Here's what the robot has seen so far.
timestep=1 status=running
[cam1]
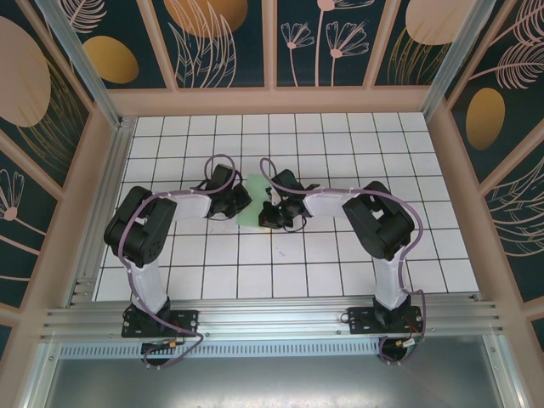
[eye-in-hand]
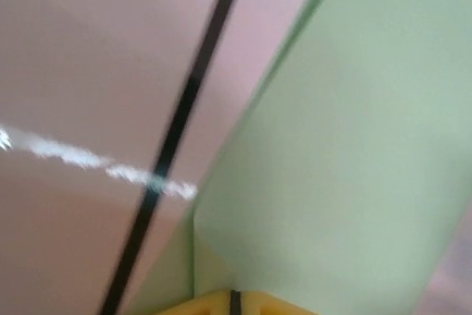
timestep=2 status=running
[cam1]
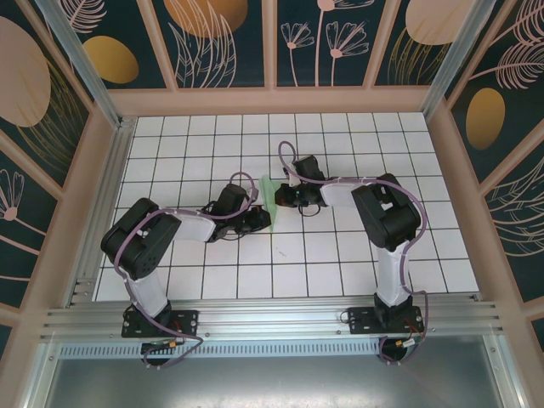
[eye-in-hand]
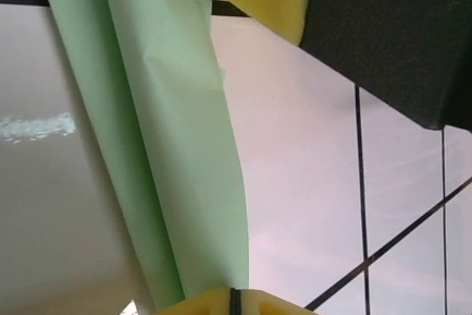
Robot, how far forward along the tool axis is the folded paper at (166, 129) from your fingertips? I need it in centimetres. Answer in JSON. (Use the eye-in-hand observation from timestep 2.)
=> {"answer_cm": 1.6}
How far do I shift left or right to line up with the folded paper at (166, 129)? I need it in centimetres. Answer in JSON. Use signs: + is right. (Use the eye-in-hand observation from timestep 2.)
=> {"right_cm": -1.5}
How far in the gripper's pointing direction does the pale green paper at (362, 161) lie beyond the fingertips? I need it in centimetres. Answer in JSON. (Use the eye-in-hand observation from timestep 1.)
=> {"answer_cm": 3.1}
